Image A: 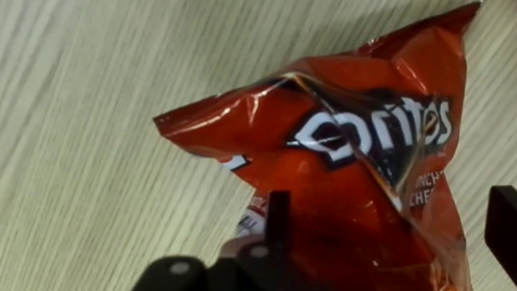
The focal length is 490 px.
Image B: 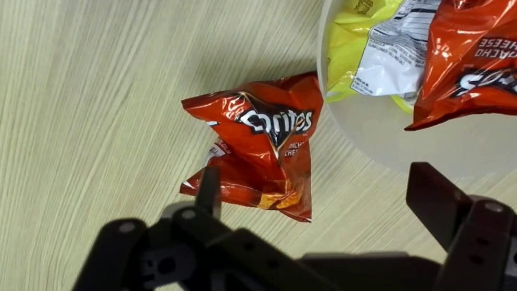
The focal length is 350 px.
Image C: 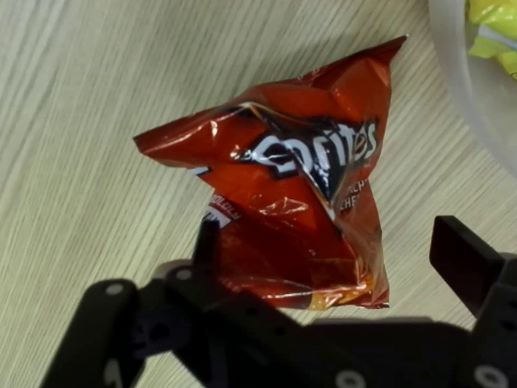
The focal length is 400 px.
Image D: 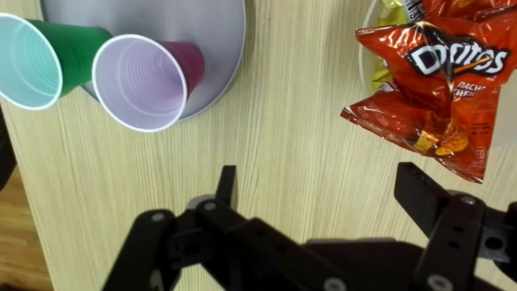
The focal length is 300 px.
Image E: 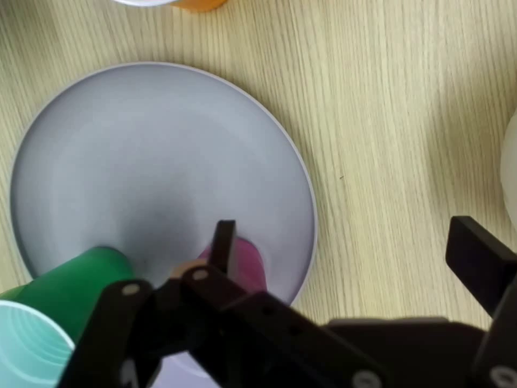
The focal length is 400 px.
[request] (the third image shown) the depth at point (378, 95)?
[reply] Close to 7.2 in.
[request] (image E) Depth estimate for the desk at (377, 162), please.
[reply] Estimated at 12.6 in.
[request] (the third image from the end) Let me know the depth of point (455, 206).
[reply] Maybe 9.9 in.
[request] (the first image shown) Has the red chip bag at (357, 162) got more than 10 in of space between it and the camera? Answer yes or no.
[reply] No
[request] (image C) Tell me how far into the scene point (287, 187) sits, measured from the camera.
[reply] It's roughly 5.9 in from the lens.
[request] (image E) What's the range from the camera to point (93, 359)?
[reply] Around 3.4 in.
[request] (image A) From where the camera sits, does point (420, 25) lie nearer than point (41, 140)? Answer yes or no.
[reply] Yes
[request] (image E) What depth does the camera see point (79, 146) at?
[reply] About 13.2 in from the camera.
